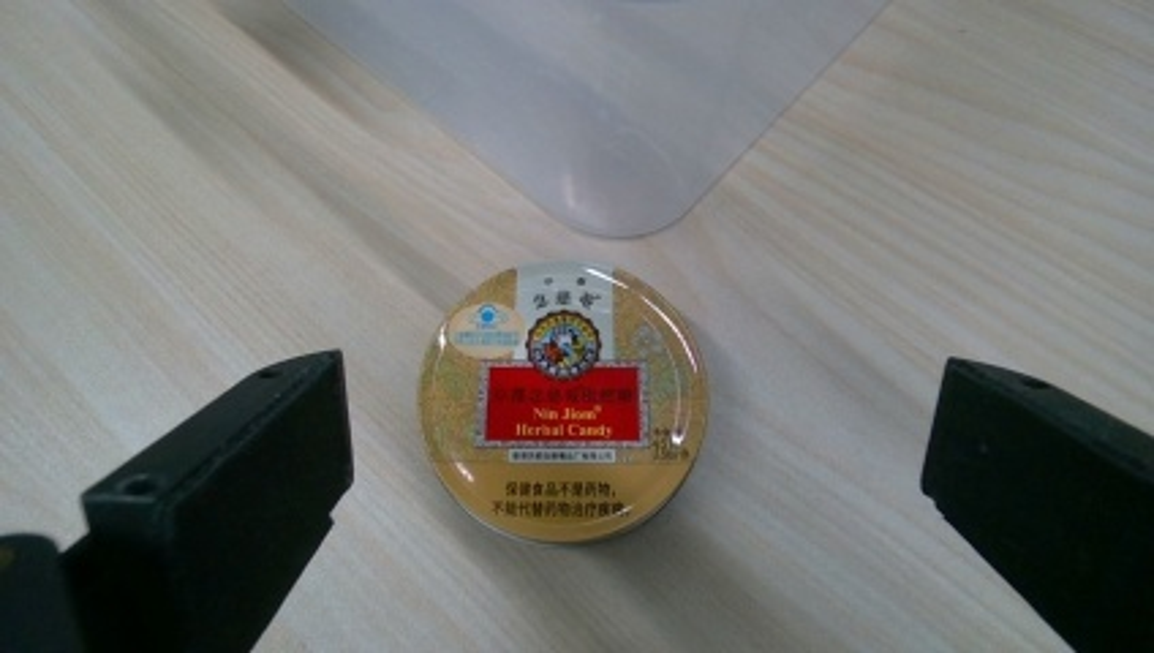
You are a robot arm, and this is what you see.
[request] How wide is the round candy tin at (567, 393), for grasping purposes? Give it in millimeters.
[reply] approx. 68mm
